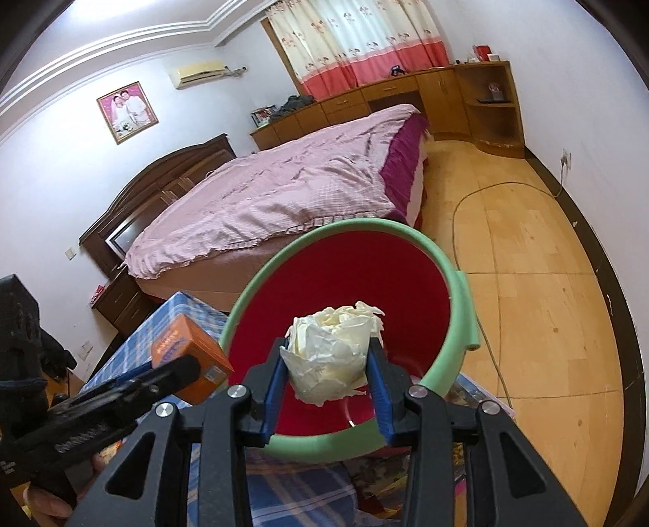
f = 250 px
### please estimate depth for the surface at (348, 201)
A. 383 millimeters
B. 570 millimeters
B

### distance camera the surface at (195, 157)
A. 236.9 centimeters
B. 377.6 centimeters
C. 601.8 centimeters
A

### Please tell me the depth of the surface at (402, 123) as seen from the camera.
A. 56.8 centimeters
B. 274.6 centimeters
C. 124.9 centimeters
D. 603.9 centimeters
C

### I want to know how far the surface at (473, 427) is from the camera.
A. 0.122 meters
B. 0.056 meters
B

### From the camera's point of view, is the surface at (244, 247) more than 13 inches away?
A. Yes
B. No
A

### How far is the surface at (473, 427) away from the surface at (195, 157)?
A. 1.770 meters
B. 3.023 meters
B

